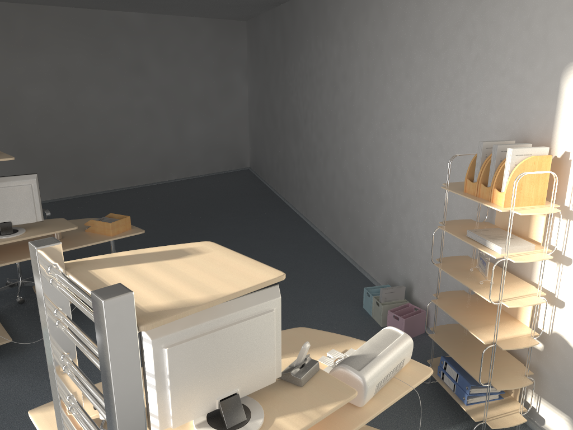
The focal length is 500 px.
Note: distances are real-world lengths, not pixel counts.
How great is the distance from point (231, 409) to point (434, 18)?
123 inches

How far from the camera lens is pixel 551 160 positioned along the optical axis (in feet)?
8.22

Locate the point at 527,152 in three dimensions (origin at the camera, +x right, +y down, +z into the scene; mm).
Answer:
(1206, -312, 2479)

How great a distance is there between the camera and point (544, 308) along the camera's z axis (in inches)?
111

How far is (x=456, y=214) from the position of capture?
356 cm

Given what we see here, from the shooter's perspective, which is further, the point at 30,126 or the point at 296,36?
the point at 30,126

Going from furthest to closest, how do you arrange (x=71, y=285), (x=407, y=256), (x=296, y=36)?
(x=296, y=36) > (x=407, y=256) > (x=71, y=285)

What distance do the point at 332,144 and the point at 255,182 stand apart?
378 centimetres

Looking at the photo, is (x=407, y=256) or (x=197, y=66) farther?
(x=197, y=66)

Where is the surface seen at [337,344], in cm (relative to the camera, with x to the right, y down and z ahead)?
(25, 65, 249)

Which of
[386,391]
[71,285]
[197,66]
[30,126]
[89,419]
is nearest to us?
[71,285]

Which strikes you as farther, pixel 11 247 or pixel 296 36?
pixel 296 36

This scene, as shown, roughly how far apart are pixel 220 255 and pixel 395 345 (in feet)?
3.32

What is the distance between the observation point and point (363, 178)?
507 centimetres

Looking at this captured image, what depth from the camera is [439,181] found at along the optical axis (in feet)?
12.3

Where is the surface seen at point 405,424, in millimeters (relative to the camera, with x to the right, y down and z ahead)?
(718, 1261, 2995)

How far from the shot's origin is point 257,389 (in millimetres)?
1783

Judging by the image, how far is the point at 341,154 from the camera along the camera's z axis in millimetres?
5589

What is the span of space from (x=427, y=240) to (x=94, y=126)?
6.38m

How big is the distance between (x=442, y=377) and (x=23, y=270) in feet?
14.4

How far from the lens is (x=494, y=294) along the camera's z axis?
2.69 metres

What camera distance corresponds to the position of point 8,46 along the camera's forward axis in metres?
7.24

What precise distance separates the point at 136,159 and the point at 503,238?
7.45m
